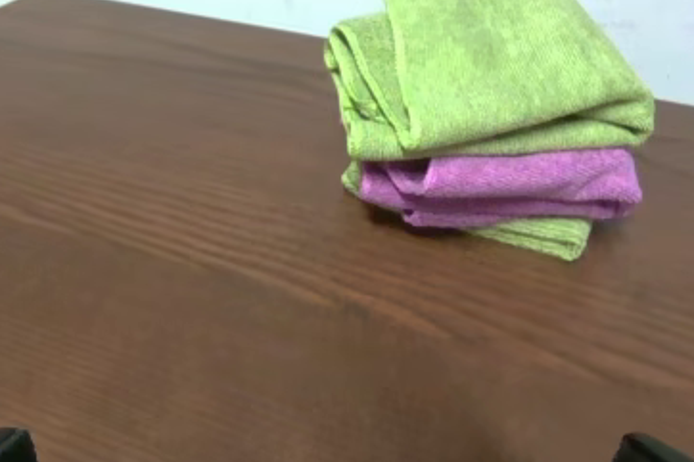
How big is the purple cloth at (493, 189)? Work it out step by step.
Actual size ≈ 14.8 cm
Edge pixels: (363, 197), (637, 182)
Size in the image = √((637 − 363)² + (197 − 182)²) = 274 px
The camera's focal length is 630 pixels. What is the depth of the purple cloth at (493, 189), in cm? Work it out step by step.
Depth = focal length × actual size / size in the image = 630 × 14.8 / 274 = 34.0 cm
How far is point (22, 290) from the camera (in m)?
0.329
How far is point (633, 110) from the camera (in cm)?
32.0
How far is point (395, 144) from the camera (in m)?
0.314
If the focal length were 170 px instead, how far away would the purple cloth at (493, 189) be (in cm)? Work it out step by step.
Depth = focal length × actual size / size in the image = 170 × 14.8 / 274 = 9.2 cm
